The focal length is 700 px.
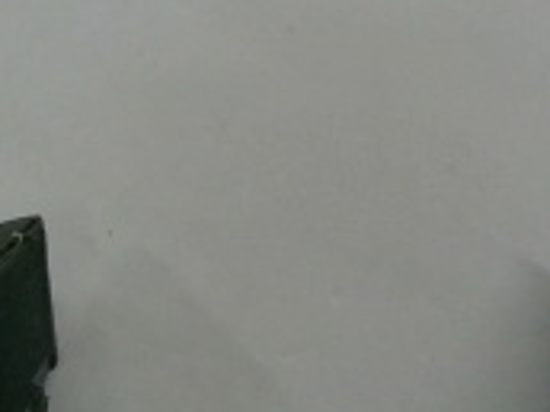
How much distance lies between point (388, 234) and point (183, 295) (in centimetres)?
3.5

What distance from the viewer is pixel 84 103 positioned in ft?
0.422

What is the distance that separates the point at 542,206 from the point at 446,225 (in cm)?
1.8

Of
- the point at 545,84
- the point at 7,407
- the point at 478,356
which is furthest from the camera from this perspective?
the point at 545,84

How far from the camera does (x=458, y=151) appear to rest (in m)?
0.125

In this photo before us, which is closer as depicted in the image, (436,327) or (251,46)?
(436,327)

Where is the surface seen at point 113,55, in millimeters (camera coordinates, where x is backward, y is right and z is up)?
(-135, -31, 29)

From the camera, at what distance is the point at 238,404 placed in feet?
0.338

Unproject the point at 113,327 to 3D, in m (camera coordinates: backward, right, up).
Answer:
(-0.108, -0.025, -0.019)

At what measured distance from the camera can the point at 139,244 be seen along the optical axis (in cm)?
11.5

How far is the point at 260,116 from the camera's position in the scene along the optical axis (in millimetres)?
128

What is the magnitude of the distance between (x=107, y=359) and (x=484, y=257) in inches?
2.49

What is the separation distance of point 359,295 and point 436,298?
0.012 meters

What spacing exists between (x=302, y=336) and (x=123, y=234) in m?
0.034

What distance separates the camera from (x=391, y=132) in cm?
12.7

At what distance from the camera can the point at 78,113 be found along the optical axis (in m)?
0.128

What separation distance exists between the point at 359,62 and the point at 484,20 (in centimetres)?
2.8

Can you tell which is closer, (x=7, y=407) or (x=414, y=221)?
(x=7, y=407)

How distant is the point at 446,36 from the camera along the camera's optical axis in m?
0.137

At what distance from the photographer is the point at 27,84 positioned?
0.428ft

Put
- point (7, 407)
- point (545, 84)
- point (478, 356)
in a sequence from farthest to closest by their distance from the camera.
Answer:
point (545, 84), point (478, 356), point (7, 407)

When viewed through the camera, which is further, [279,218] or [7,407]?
[279,218]

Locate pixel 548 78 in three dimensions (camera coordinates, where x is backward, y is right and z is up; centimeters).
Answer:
(-13.4, 5.2, 2.4)
